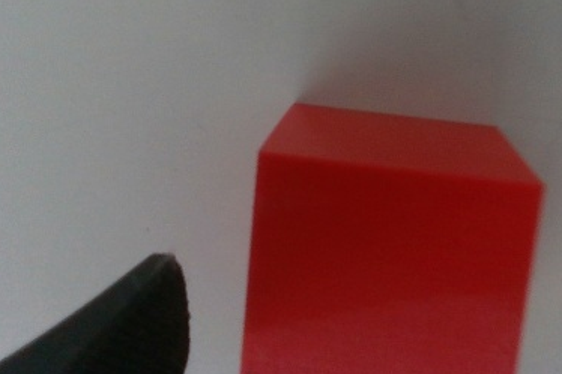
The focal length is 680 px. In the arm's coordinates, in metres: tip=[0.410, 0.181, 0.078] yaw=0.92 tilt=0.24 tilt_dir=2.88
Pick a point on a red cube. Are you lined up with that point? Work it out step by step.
Red cube: at (389, 248)
Going straight down, the gripper lands at: (394, 297)
Gap right in the picture ≈ -0.001 m
Gap up in the picture ≈ 0.009 m
Picture right, in the arm's axes = (cos(yaw), sin(yaw)) = (cos(0.92), sin(0.92)) = (0.606, 0.796)
Picture up, in the arm's axes = (-sin(yaw), cos(yaw)) = (-0.796, 0.606)
Move = gap right * picture right + gap up * picture up = -0.001 * (0.606, 0.796) + 0.009 * (-0.796, 0.606) = (-0.008, 0.005) m
New position = tip + move = (0.410, 0.181) + (-0.008, 0.005) = (0.402, 0.186) m
Distance to move = sqrt((-0.008)^2 + 0.005^2) = 0.009 m
Lined up (within 0.02 m)? 0.009 < 0.02, so yes
